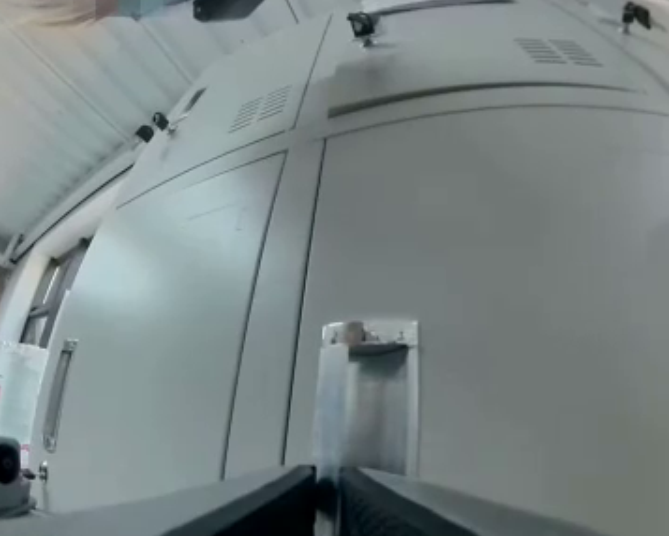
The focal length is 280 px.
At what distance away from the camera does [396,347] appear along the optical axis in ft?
0.392

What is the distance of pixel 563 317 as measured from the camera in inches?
3.67

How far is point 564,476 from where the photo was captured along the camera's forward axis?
0.211 feet

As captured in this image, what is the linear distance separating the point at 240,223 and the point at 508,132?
0.179 meters

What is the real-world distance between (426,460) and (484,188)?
0.429 feet

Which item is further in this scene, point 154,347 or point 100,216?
point 100,216

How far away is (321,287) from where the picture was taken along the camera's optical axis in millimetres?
138

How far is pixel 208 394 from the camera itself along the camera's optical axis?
0.129m

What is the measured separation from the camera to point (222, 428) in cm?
11.6

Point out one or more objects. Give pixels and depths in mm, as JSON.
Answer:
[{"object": "white locker door", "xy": [572, 278], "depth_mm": 100}]

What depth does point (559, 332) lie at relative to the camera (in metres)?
0.091

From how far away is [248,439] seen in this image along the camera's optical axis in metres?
0.109

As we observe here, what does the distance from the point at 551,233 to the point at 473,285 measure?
0.047 m

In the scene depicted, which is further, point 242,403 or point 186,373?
point 186,373

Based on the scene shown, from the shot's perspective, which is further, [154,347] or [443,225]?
[154,347]

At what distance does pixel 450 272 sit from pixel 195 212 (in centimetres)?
19.8

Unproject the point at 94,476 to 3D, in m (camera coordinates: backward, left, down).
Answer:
(-0.124, 0.168, 0.135)

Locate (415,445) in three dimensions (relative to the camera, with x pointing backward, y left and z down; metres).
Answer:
(-0.097, -0.033, 0.070)
